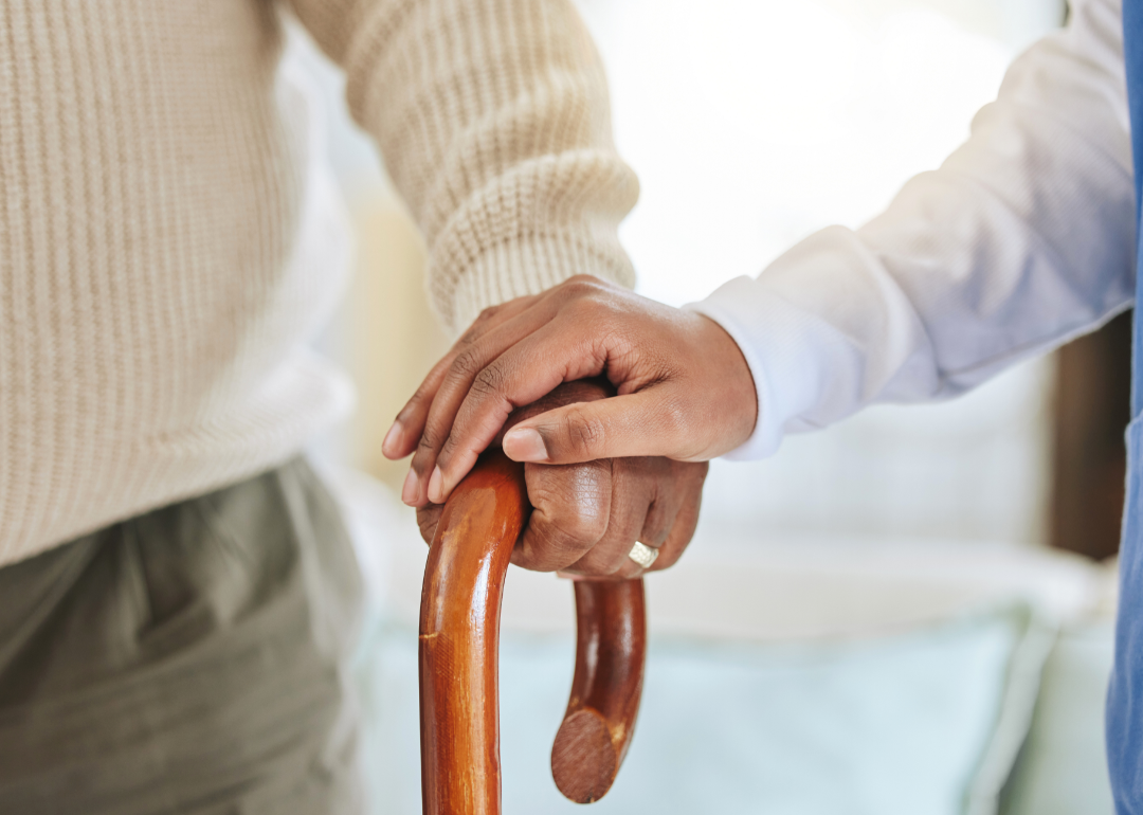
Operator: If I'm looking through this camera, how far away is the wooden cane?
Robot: I'd say 50.5cm.
